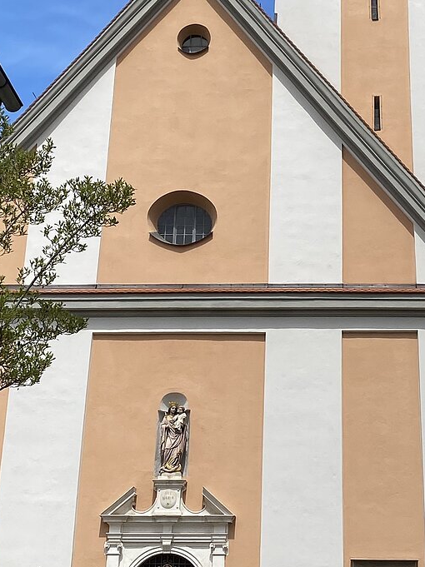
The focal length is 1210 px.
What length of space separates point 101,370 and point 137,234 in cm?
278

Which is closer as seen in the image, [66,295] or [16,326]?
[16,326]

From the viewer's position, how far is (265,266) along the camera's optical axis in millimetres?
23432

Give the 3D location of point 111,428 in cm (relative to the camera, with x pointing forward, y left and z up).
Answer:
(2277, 185, -265)

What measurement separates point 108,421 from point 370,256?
5.81m

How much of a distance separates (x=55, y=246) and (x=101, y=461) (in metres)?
11.7

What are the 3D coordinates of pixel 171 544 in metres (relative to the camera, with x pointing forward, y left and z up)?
(21.81, 0.71, -4.58)

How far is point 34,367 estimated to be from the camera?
10.6 metres

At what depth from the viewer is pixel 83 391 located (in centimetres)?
2302

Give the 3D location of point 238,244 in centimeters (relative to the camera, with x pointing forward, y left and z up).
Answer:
(2368, -51, 77)

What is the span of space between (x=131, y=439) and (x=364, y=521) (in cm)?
450

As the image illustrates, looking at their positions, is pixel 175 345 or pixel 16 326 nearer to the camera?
pixel 16 326

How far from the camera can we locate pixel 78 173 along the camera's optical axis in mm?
24704

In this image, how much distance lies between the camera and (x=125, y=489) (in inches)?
879

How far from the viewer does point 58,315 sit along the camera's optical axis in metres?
11.2

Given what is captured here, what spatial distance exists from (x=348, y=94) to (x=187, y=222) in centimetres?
667

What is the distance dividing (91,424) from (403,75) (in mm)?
11769

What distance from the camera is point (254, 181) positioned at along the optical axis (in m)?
24.1

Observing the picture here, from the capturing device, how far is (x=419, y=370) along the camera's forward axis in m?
22.3

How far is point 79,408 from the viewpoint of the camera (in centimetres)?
2289

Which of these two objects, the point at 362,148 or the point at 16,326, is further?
the point at 362,148
